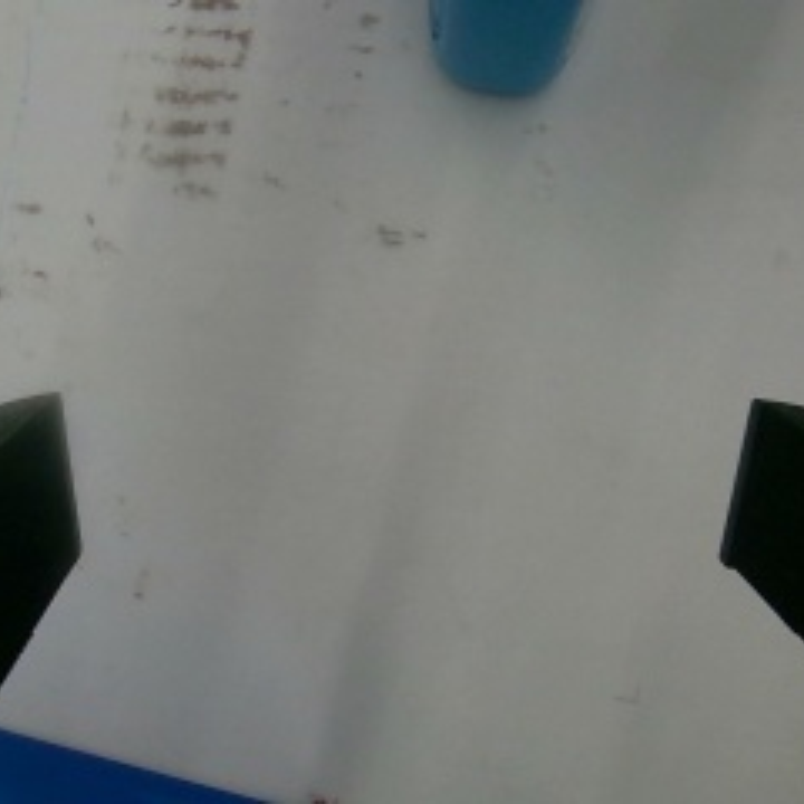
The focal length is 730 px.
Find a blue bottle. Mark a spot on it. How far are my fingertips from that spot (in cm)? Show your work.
Where the fingertips would meet: pixel (387, 450), depth ≈ 11.4 cm
Blue bottle: pixel (500, 38), depth ≈ 20.7 cm
Forward = object depth − fingertip depth = 20.7 − 11.4 = 9.3 cm
Right of the fingertips ≈ 4.0 cm
Down from the fingertips ≈ -11.2 cm
Distance = √(forward² + right² + down²) = √(9.3² + 4.0² + (-11.2)²) = 15.1 cm
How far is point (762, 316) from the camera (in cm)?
22.9
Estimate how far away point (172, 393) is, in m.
0.245
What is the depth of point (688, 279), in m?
0.231
